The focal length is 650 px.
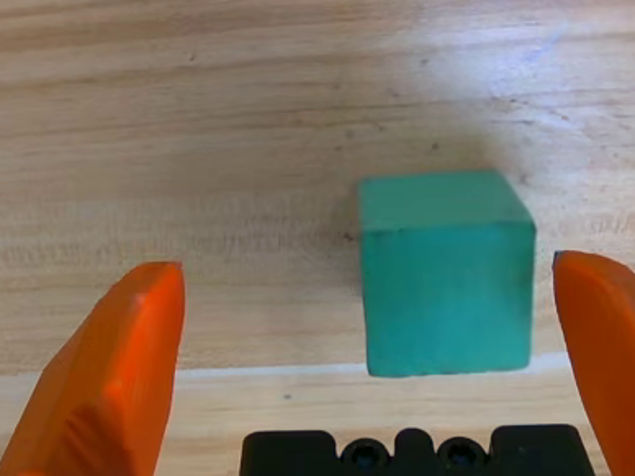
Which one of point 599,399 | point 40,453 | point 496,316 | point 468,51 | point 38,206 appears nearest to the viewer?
point 40,453

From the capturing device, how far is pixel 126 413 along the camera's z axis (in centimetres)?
10.0

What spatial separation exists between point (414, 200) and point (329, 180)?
0.107 ft

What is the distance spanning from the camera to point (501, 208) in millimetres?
150

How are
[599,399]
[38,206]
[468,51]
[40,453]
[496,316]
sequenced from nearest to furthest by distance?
[40,453], [599,399], [496,316], [468,51], [38,206]

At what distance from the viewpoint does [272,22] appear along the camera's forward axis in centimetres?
16.9

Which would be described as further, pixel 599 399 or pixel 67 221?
pixel 67 221

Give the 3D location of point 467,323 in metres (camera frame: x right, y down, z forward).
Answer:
(0.035, 0.020, 0.149)

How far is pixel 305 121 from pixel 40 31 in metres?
0.07

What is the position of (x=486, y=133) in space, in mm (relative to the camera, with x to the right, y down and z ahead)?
(47, -29, 177)

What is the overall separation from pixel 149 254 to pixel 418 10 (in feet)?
0.34

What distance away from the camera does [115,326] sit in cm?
10.9

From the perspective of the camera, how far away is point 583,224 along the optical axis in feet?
0.61

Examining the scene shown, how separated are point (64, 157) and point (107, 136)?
0.01 metres

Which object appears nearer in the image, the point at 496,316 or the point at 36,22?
the point at 496,316

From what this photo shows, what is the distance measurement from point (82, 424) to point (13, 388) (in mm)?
147

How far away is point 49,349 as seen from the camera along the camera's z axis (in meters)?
0.21

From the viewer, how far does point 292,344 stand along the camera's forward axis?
0.679ft

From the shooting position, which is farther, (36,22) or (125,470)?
(36,22)

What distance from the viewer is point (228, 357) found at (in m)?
0.21

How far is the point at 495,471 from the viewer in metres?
0.07

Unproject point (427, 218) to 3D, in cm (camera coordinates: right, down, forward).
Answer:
(2.5, -0.4, 14.7)
